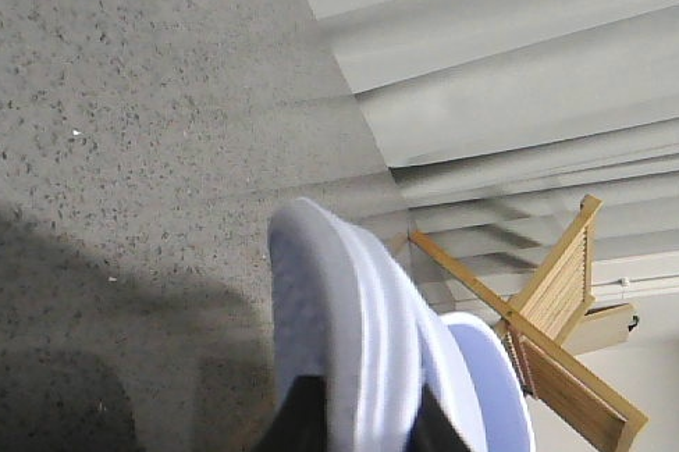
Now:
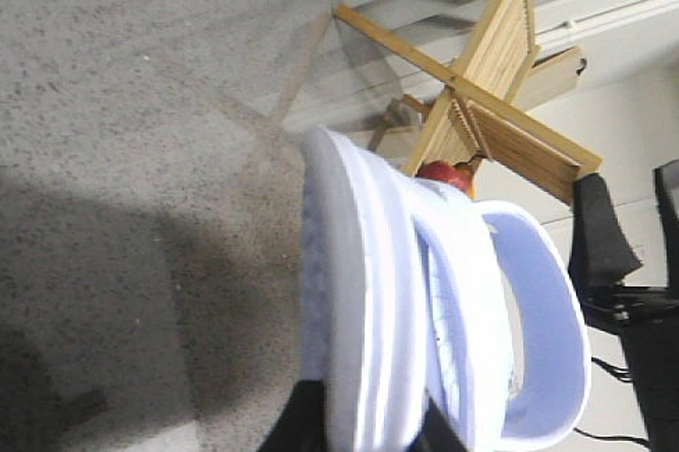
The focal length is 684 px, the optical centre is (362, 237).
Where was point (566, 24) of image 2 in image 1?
[622, 281]
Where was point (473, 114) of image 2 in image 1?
[524, 349]
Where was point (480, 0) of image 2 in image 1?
[542, 247]
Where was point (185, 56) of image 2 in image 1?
hidden
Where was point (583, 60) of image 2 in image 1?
[635, 317]
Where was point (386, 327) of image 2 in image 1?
moved
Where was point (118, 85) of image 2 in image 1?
[235, 273]
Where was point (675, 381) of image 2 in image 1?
out of view
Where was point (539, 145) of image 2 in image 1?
[586, 391]
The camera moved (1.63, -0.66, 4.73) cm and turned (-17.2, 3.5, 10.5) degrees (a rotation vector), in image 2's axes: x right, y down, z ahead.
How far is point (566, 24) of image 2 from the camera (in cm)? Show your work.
Match in image 1: (622, 281)
Lens distortion: small
Corrected for the turn = (622, 281) rotated by (17.2, -3.5, -10.5) degrees = (568, 29)
Disparity in y = 29 - 24 = 5 px, too small to triangulate
Depth by eye ≈ 133.9 cm
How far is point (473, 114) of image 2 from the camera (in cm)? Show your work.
Match in image 1: (524, 349)
Lens distortion: small
Corrected for the turn = (524, 349) rotated by (17.2, -3.5, -10.5) degrees = (479, 116)
Disparity in x = 479 - 473 = 6 px, too small to triangulate
Depth by eye ≈ 93.6 cm
